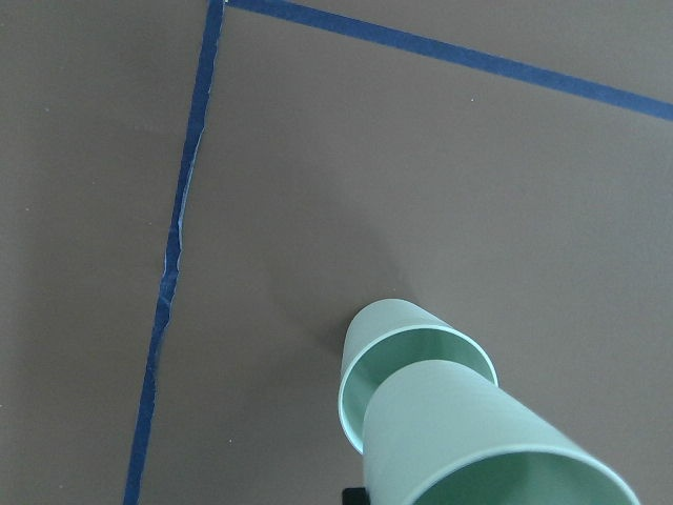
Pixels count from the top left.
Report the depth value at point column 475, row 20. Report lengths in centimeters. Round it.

28 cm

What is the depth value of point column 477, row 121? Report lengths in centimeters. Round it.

29 cm

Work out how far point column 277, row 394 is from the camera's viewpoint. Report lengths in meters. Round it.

0.31 m

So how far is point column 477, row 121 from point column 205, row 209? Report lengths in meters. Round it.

0.17 m

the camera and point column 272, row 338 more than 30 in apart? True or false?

false

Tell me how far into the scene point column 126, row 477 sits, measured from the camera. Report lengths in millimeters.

315 mm

